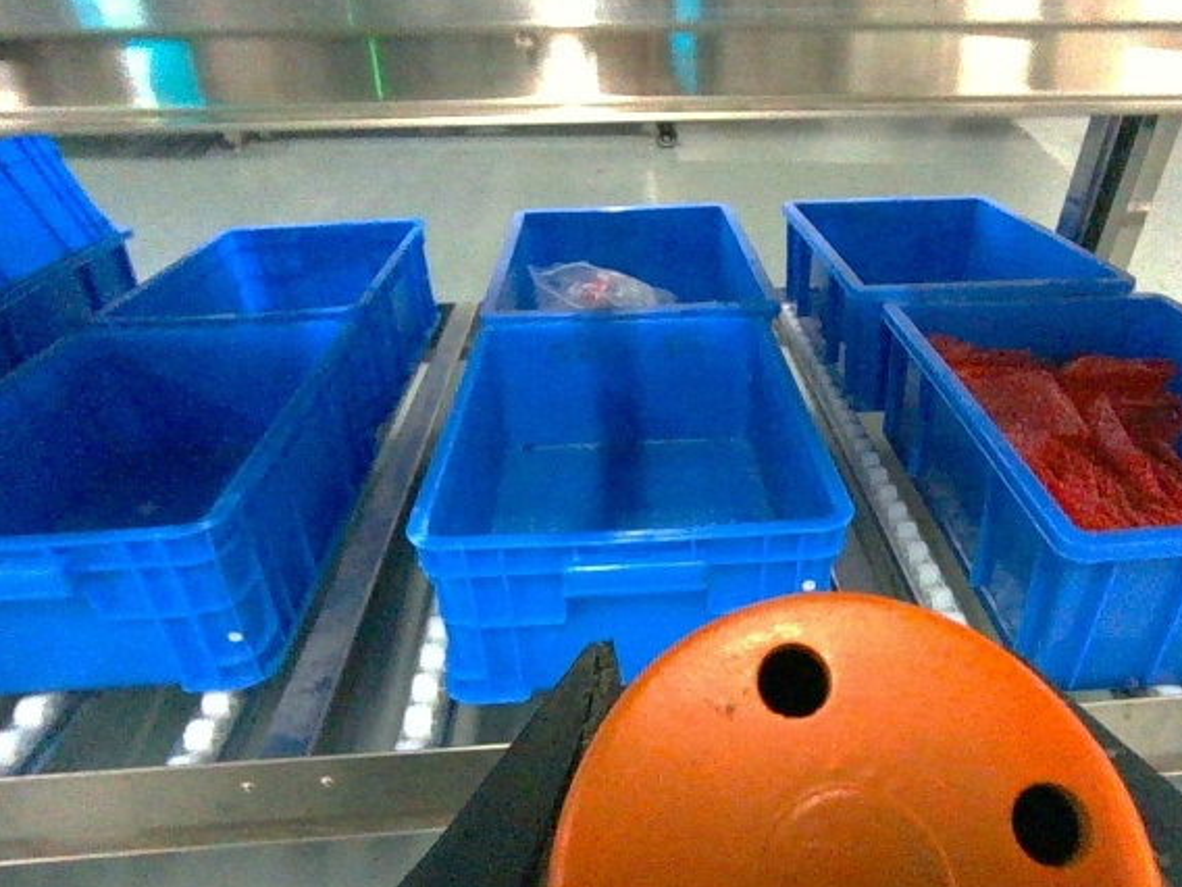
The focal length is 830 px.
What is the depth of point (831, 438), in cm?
107.9
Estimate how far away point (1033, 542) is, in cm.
64.4
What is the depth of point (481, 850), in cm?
6.7
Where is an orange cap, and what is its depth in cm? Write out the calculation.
Pixel: (852, 794)
Edge pixels: (573, 774), (1118, 774)
Span in the image = 1118 - 573 = 545 px
Actual span ≈ 4.4 cm
Depth = focal length * actual span / span in the image = 830 * 4.4 / 545 = 6.7 cm
